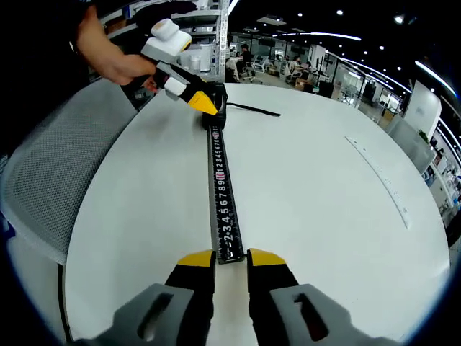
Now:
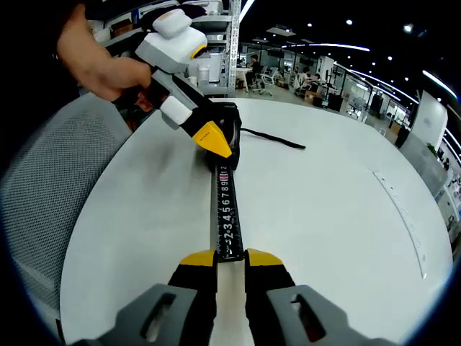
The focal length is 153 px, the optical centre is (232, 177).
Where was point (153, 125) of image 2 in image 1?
[155, 106]
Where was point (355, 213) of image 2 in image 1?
[321, 160]
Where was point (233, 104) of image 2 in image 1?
[221, 84]
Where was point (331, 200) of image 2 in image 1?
[299, 149]
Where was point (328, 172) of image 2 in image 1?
[298, 133]
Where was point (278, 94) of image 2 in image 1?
[269, 81]
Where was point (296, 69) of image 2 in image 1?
[287, 57]
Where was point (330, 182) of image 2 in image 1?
[299, 138]
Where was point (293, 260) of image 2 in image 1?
[265, 181]
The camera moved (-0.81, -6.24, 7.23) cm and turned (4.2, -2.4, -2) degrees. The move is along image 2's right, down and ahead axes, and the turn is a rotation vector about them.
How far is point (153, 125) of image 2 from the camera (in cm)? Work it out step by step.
Match in image 1: (155, 106)
Lens distortion: too large to triangulate
Depth ≈ 34.0 cm
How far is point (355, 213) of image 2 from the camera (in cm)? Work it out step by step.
Match in image 1: (321, 160)
Lens distortion: too large to triangulate
Depth ≈ 17.0 cm
